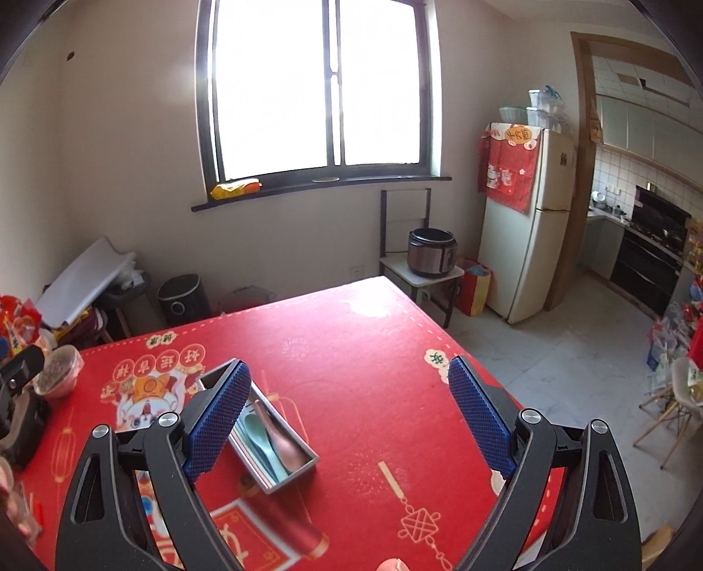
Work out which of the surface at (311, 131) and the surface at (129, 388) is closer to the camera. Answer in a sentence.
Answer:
Checking the surface at (311, 131) against the surface at (129, 388), the one with less depth is the surface at (129, 388).
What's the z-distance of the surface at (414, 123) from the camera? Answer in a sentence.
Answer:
The surface at (414, 123) lies at roughly 5.0 ft from the camera.
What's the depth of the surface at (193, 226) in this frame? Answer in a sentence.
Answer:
From the viewpoint of this photo, the surface at (193, 226) is 3.9 ft away.
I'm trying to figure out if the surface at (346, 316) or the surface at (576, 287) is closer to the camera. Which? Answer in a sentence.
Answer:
Between the surface at (576, 287) and the surface at (346, 316), the nearer to the camera turns out to be the surface at (346, 316).
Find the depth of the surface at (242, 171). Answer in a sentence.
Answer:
The camera depth at the surface at (242, 171) is 4.2 ft.
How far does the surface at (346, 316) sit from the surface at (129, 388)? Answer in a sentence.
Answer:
Measured in 3D, the distance from the surface at (129, 388) to the surface at (346, 316) is 1.9 ft.
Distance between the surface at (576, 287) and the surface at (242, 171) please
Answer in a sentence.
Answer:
The estimated distance from the surface at (242, 171) to the surface at (576, 287) is 10.4 ft.
